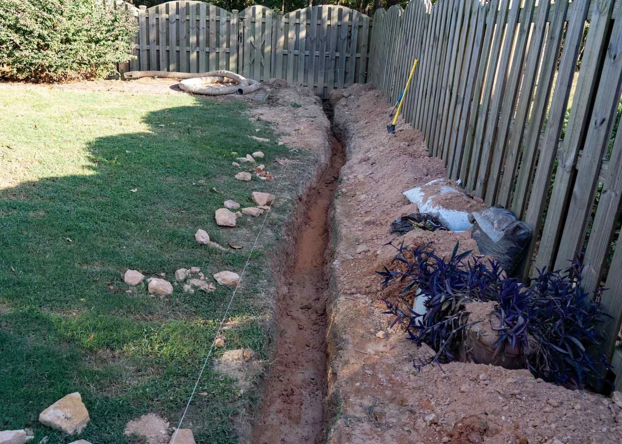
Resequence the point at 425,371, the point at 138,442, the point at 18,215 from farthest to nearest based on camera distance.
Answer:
the point at 18,215 > the point at 425,371 > the point at 138,442

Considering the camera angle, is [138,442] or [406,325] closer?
[138,442]

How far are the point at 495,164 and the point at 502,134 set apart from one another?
274mm

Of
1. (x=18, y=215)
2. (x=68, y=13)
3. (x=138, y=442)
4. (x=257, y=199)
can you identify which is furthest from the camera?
(x=68, y=13)

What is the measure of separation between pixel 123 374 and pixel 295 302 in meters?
1.97

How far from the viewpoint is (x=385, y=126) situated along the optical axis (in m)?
8.49

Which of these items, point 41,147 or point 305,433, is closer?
point 305,433

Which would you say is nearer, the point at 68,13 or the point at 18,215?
the point at 18,215

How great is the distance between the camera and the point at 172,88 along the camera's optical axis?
37.1ft

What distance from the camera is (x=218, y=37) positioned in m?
12.8

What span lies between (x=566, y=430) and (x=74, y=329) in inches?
115

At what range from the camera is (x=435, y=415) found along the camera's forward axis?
275 cm

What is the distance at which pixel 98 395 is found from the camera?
9.32 feet

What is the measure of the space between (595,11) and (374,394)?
2725 millimetres

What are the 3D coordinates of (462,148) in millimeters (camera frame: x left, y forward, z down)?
(-1630, 5363, -785)

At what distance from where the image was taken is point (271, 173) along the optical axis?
6.68 metres

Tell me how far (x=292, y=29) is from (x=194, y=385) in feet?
37.3

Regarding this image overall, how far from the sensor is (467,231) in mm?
4191

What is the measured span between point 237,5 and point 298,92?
10.7m

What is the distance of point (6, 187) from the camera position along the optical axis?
5.04m

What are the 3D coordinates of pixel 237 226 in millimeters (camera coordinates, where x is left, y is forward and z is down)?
(751, 5121, 44)

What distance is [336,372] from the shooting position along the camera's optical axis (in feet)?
11.1

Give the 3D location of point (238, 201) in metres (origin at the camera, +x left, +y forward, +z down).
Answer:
(0.81, 5.63, -0.23)
